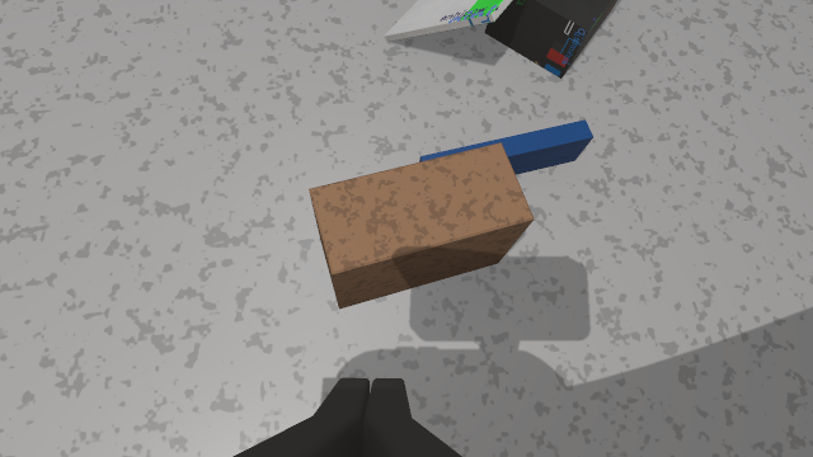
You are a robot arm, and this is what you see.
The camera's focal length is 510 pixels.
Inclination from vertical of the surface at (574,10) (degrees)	90 degrees
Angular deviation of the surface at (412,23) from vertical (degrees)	47 degrees
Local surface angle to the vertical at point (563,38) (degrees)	0 degrees
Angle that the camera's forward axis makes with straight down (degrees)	22 degrees
